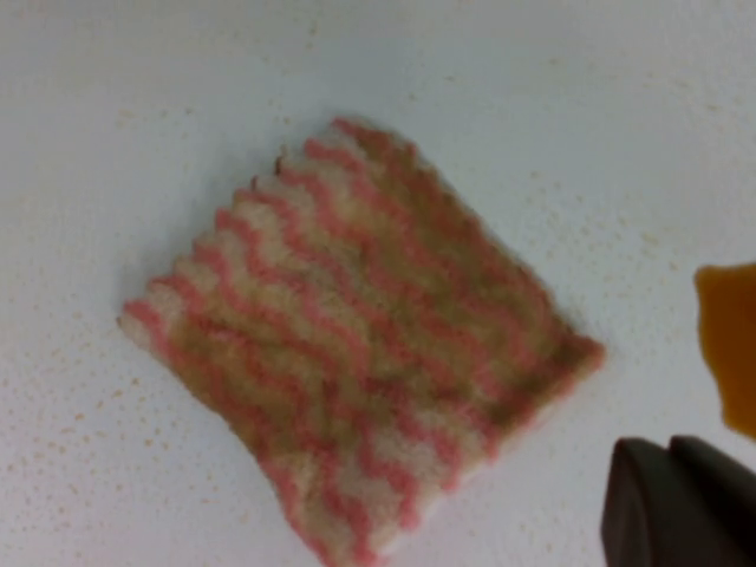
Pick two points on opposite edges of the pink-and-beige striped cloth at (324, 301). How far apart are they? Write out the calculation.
True size ≈ 13.2 cm
Edges: (232, 200), (474, 467)
Size in pixels = sqrt((474 - 232)^2 + (467 - 200)^2) = 360 px
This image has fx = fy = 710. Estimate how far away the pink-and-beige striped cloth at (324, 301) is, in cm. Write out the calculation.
Depth = focal length * true size / size in pixels = 710 * 13.2 / 360 = 26.0 cm
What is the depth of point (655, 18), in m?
0.282
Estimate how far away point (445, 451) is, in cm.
25.2
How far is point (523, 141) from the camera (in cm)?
27.6
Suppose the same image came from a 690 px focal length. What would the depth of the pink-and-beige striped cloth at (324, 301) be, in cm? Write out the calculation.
Depth = focal length * true size / size in pixels = 690 * 13.2 / 360 = 25.3 cm
